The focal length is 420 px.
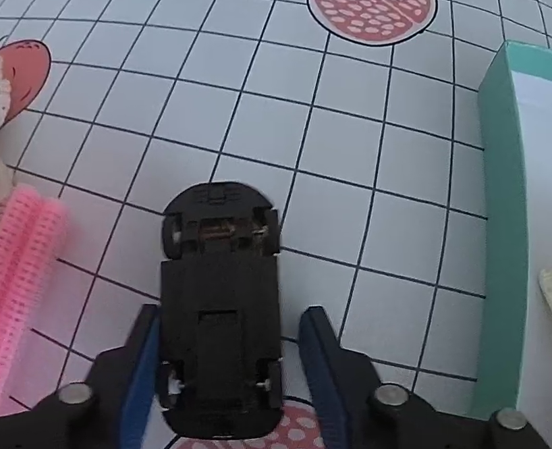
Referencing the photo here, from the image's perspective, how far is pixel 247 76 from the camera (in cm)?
16.4

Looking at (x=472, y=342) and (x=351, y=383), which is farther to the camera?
(x=472, y=342)

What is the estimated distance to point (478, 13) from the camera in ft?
0.577

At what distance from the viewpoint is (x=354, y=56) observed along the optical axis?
0.166 meters

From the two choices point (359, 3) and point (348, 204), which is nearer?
point (348, 204)

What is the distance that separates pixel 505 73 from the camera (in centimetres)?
12.8

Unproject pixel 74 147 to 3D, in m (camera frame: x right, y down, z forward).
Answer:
(-0.083, -0.032, 0.156)

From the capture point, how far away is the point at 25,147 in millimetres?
157

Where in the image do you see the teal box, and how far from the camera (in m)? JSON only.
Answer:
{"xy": [501, 217], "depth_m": 0.128}

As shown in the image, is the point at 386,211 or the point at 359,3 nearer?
the point at 386,211

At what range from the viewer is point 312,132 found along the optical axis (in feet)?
0.508

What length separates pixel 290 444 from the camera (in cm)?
12.0

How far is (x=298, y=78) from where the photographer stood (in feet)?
0.534

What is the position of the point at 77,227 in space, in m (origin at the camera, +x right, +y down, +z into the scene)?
(-0.075, 0.002, 0.144)

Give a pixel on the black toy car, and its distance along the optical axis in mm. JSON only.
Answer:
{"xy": [221, 312], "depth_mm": 112}

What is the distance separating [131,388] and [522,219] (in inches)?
4.60

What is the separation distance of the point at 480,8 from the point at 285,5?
10.4cm

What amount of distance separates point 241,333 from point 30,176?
0.375ft

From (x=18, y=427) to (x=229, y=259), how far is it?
72 mm
